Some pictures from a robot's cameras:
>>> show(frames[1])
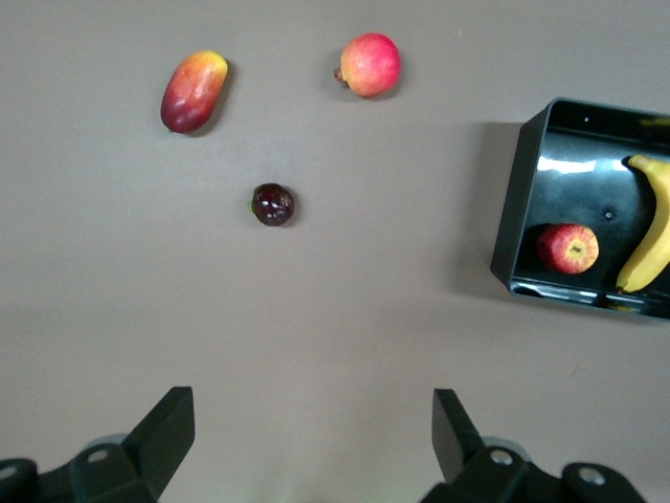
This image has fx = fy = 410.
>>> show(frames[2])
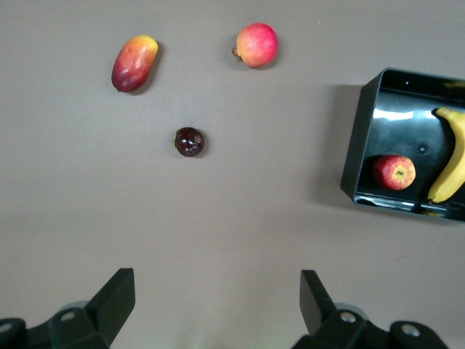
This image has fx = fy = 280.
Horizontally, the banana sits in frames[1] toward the right.
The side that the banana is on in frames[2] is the right.
